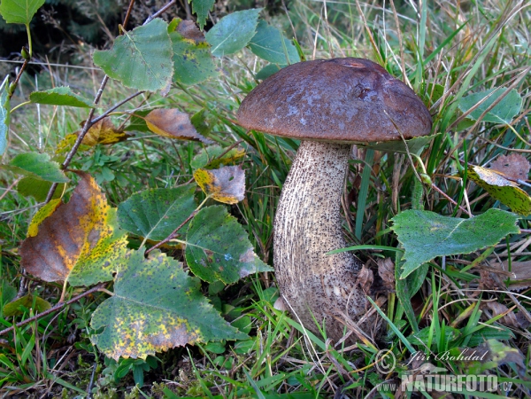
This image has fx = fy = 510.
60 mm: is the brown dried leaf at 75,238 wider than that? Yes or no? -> no
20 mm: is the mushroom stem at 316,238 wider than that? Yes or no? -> yes
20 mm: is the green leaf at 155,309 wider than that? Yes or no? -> yes
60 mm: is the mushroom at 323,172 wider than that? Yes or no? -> yes
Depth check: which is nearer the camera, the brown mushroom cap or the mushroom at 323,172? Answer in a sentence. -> The brown mushroom cap is in front.
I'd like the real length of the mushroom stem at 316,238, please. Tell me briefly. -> 89 mm, roughly.
